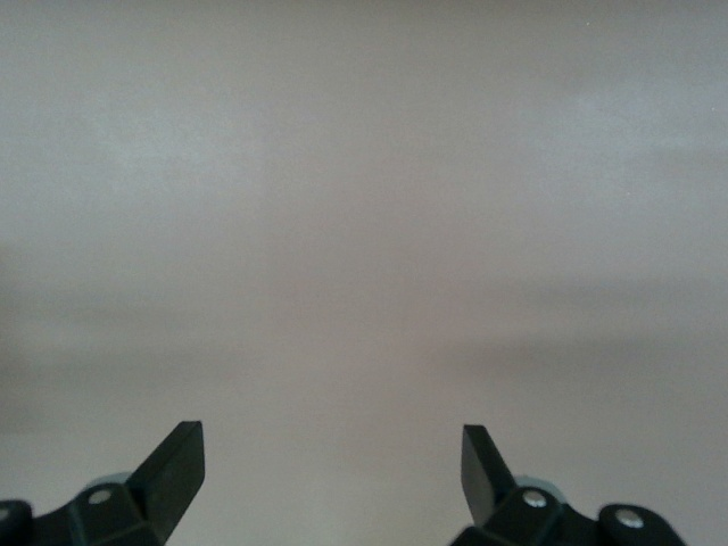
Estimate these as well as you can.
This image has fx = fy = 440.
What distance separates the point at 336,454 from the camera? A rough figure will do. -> 57 centimeters
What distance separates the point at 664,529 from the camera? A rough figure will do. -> 9 centimeters
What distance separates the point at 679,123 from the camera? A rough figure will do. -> 49 centimeters
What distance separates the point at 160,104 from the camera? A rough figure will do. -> 50 centimeters
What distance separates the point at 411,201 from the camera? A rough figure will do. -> 51 centimeters
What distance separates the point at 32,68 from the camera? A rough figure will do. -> 50 centimeters
